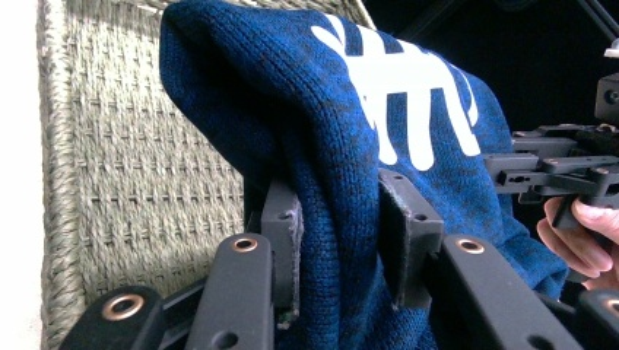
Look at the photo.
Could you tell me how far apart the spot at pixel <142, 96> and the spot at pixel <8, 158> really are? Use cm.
9.8 cm
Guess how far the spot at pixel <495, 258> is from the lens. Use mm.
67 mm
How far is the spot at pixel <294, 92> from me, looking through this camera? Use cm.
7.9 cm
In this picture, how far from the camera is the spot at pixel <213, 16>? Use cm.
7.9 cm
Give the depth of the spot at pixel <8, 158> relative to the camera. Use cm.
18.2 cm
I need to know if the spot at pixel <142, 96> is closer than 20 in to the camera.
Yes
